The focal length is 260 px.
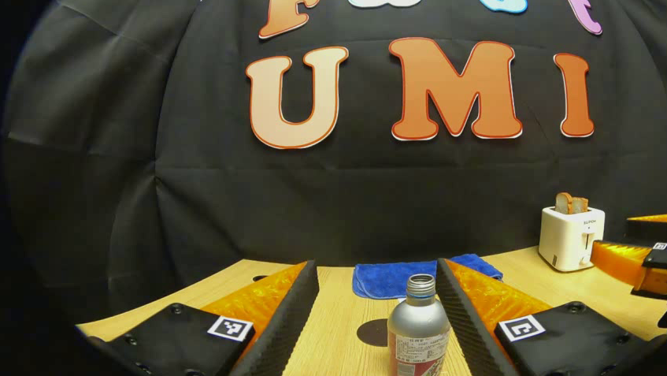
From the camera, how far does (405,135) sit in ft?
1.829

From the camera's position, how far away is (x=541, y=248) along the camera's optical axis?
0.477 meters

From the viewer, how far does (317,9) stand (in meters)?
0.544

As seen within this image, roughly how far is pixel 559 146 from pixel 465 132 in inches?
11.68

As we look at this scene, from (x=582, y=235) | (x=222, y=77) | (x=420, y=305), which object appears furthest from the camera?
(x=222, y=77)

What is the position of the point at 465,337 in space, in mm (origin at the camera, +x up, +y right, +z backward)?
(-78, 52, -81)

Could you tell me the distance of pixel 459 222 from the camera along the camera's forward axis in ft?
1.877

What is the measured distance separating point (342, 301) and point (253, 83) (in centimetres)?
63.4

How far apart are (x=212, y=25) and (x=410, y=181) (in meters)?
0.858

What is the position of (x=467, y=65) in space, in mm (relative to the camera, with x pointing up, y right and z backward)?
(351, 336, -504)

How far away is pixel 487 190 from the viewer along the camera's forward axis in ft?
1.811

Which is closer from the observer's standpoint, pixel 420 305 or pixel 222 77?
pixel 420 305

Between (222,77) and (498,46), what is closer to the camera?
(498,46)

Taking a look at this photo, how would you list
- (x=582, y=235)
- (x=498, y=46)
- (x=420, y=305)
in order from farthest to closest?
(x=498, y=46) > (x=582, y=235) > (x=420, y=305)

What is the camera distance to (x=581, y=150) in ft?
1.399

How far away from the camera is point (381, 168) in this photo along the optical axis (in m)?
0.582

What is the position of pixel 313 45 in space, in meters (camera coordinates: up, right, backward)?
(0.416, -0.069, -0.561)

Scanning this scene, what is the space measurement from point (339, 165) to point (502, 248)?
51.7 cm

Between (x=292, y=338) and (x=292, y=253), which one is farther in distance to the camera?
(x=292, y=253)

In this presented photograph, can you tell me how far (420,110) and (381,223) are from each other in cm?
32.5

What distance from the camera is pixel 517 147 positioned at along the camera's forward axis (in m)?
0.523

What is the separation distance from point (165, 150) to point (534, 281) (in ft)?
3.488

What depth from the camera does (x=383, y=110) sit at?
56.0cm
